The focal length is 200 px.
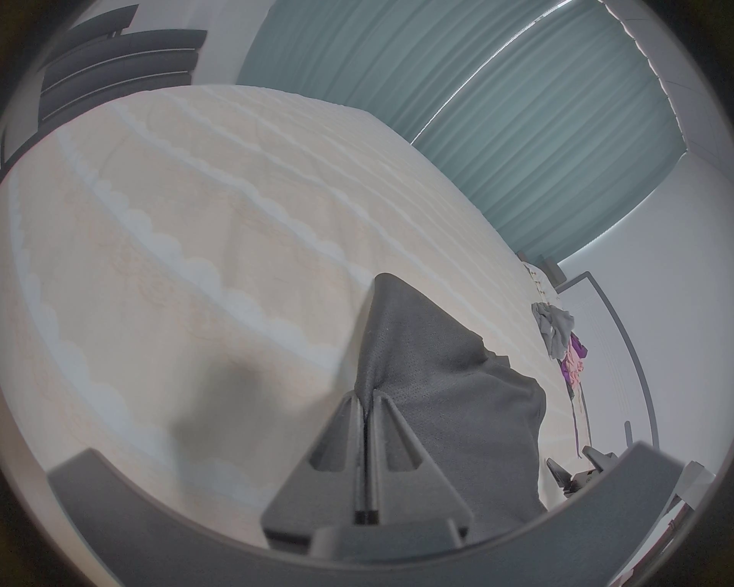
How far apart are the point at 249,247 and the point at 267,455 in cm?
11.4

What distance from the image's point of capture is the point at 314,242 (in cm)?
14.6

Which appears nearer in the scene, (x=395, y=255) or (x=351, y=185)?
(x=395, y=255)

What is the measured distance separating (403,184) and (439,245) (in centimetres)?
16.4

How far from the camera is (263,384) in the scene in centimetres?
8.4

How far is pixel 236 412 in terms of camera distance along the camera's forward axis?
70 millimetres

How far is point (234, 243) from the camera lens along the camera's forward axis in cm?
10.6

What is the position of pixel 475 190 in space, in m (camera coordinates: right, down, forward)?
(0.834, -0.789, 1.294)

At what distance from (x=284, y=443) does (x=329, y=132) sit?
1.458 feet

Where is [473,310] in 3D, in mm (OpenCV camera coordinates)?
(153, 24, 260)

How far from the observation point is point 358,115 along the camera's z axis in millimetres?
665

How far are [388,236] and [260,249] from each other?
0.467 ft

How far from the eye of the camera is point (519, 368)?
0.895 feet

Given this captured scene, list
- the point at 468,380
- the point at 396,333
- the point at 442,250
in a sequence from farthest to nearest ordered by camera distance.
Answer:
the point at 442,250 → the point at 468,380 → the point at 396,333

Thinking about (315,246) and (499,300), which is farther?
(499,300)

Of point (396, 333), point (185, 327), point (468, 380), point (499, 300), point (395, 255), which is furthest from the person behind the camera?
point (499, 300)

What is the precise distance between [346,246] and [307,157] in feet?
0.475

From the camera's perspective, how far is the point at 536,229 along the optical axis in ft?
4.324

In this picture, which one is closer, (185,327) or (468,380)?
(185,327)

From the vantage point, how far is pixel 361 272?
0.163 metres

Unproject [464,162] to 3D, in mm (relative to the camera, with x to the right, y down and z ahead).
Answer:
(713, -949, 1183)

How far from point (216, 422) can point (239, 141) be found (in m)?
0.244

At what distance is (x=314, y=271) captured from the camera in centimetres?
13.4
